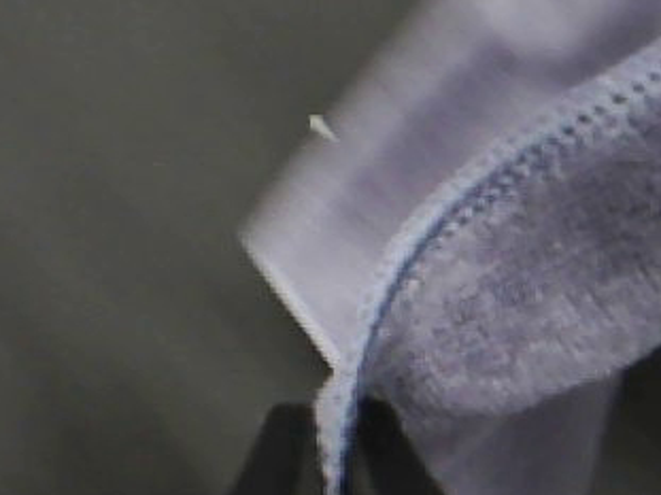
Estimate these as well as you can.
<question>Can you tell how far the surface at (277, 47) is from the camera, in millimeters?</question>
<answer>approximately 375mm</answer>
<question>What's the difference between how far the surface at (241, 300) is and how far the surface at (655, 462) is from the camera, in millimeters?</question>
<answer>approximately 70mm</answer>
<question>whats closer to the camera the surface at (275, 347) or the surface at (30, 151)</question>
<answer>the surface at (275, 347)</answer>
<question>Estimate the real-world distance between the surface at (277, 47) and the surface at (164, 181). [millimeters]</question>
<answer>approximately 66mm</answer>
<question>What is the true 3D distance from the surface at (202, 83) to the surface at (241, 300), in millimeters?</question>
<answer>approximately 83mm</answer>
